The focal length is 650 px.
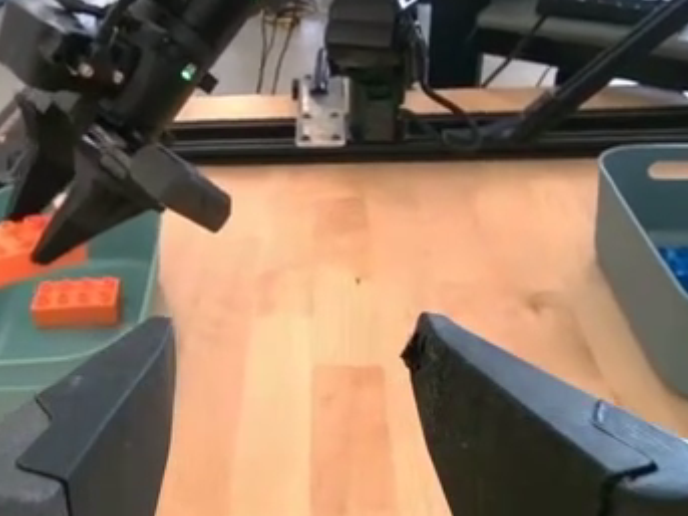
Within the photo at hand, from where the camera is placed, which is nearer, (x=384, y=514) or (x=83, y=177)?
(x=83, y=177)

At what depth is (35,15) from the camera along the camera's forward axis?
0.28 metres

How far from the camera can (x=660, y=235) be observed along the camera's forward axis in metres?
0.57

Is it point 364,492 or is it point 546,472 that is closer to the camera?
point 546,472

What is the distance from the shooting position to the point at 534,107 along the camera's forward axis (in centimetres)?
67.6

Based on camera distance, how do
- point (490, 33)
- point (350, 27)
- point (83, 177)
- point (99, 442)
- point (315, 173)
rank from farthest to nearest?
point (490, 33), point (315, 173), point (350, 27), point (83, 177), point (99, 442)

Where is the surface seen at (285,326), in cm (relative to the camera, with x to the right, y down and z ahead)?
(-4.5, 5.0, 48.3)

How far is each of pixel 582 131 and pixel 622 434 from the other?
0.69 meters

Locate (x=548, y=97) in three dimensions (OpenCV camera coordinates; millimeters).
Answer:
(194, -157, 669)

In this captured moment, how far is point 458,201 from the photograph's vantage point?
2.039ft

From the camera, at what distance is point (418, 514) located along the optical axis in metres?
0.37

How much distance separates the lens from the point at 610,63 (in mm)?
642

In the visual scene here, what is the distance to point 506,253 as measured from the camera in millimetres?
559

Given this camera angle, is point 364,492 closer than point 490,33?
Yes

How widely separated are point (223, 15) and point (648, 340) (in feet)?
1.10

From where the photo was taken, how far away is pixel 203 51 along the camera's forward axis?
347mm

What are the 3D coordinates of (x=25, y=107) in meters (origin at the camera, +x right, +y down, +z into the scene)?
(-0.184, -0.087, 0.348)

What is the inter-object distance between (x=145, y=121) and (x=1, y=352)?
0.764 ft

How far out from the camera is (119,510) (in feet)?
0.23

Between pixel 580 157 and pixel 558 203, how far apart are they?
0.09 meters

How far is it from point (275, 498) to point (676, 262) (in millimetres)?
344

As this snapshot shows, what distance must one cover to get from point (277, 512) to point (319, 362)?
11.8cm

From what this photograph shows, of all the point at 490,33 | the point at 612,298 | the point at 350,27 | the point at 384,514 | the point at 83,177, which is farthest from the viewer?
the point at 490,33
